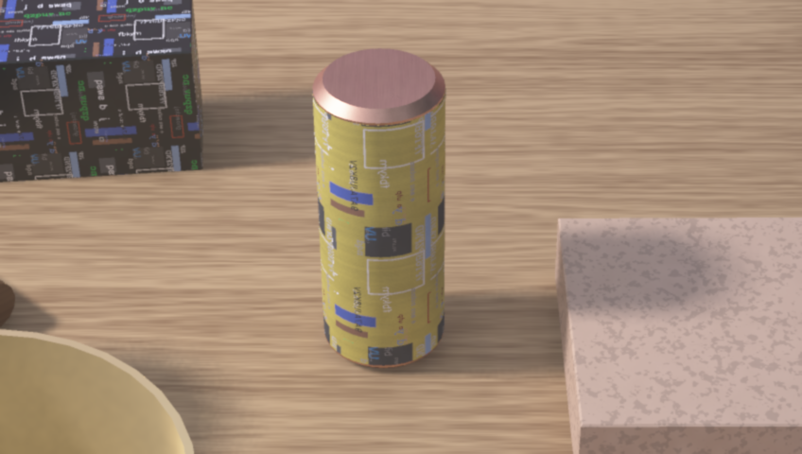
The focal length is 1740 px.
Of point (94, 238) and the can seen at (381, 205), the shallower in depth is the can seen at (381, 205).
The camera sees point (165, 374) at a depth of 75.3 cm.
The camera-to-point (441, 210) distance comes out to 71.9 cm.
